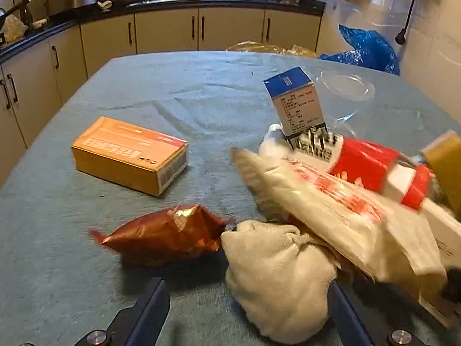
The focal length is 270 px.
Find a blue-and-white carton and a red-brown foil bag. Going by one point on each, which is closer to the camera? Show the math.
Blue-and-white carton: pixel (295, 104), depth ~ 19.3 cm
Red-brown foil bag: pixel (162, 238), depth ~ 12.5 cm
Comparison: 12.5 < 19.3
Answer: red-brown foil bag
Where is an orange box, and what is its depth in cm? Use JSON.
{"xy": [130, 154], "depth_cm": 19.1}
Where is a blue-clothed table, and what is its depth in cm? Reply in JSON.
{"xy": [73, 269], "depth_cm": 14.5}
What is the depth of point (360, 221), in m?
0.11
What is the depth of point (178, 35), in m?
1.27
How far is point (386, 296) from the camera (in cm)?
15.2
